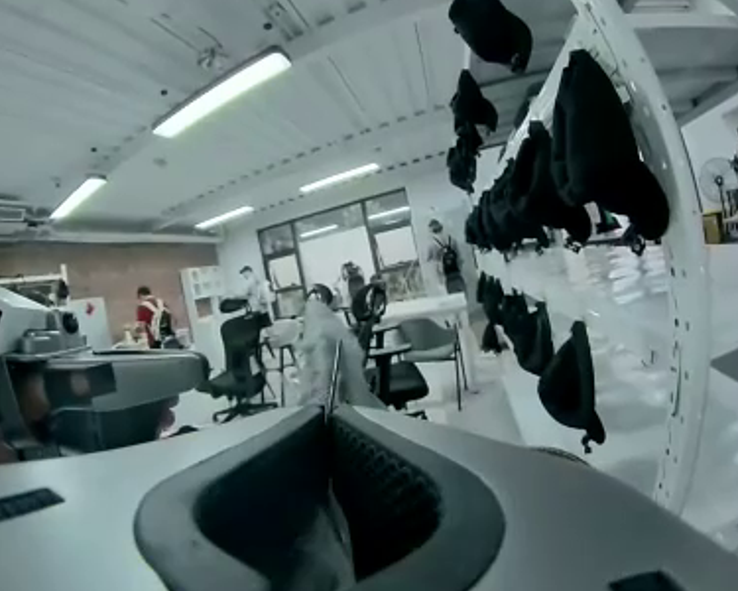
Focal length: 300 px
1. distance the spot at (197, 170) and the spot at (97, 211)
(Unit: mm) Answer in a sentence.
The straight-line distance between the spot at (197, 170) and the spot at (97, 211) is 1677 millimeters.
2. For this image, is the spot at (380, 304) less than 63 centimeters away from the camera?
no
